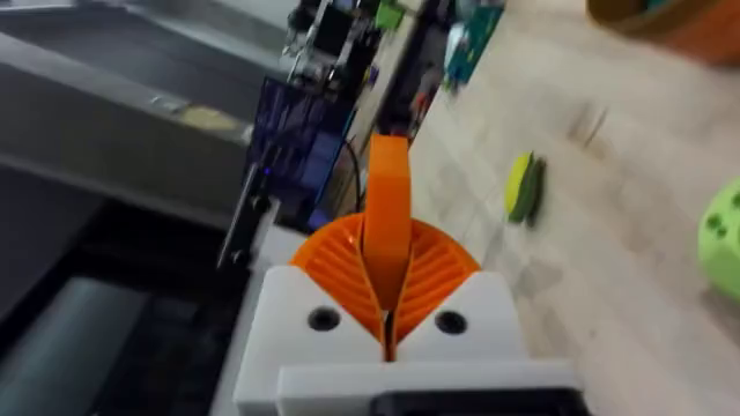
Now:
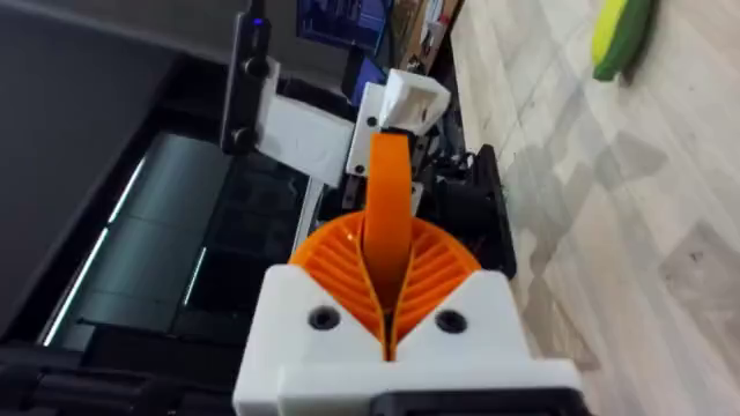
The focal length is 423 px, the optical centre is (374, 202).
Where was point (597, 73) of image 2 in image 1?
[510, 218]
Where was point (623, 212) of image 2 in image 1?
[542, 314]
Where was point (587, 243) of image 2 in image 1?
hidden
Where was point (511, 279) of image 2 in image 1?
hidden
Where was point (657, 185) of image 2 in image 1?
[561, 291]
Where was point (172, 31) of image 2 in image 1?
[106, 177]
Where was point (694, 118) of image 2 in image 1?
[575, 245]
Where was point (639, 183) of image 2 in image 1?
[550, 291]
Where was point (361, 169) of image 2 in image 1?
hidden
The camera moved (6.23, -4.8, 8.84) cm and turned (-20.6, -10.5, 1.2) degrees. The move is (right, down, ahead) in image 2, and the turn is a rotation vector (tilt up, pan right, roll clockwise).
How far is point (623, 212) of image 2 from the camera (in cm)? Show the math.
Same point in image 1: (542, 314)
Lens distortion: small
With the camera's turn undone = (542, 314) rotated by (20.6, 10.5, -1.2) degrees = (635, 157)
Shift in y = 157 - 212 = -55 px
Pixels from centre = 157 - 202 = -45 px
Depth = (focal length * move down - pixels from centre * move ahead) / shift = (423 * (-4.8) - (-45) * 8.84) / (-55) = (-2030.4 - (-397.8)) / (-55) = -1632.6 / (-55) = 29.7 cm
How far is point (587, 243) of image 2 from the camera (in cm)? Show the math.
Same point in image 1: hidden, so can't triangulate
Depth by eye ≈ 33.1 cm
